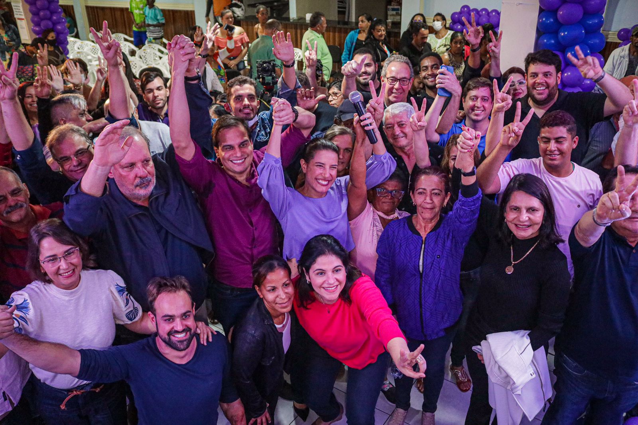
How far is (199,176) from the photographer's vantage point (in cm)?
211

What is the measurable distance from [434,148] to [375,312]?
125 centimetres

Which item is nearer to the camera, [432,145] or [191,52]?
[191,52]

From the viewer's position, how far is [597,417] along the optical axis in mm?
2002

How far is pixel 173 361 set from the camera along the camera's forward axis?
6.28 ft

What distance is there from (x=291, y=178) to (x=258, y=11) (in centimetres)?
474

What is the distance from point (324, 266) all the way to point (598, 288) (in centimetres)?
111

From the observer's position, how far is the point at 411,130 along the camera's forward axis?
256cm

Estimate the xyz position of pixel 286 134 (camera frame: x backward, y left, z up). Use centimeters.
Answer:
(-231, 16, 39)

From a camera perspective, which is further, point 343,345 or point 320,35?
point 320,35

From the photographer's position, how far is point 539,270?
191 centimetres

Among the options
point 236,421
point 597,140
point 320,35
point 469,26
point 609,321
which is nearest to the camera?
point 609,321

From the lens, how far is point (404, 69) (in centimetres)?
319

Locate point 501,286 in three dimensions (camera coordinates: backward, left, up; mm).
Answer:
(-1979, -770, -311)

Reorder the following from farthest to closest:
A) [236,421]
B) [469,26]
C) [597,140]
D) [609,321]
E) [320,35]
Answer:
1. [320,35]
2. [469,26]
3. [597,140]
4. [236,421]
5. [609,321]

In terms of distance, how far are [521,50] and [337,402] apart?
401cm

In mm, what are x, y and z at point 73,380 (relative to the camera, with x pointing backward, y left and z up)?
(-1901, 996, -683)

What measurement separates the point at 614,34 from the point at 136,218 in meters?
7.22

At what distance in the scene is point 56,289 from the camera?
187 centimetres

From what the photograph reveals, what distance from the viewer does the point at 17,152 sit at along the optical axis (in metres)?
2.23

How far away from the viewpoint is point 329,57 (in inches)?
246

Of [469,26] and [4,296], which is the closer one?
[4,296]

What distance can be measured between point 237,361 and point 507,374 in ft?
3.82
